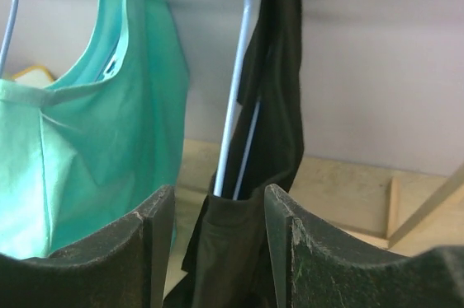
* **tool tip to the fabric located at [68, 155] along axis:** 8.5 centimetres
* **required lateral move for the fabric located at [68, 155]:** left
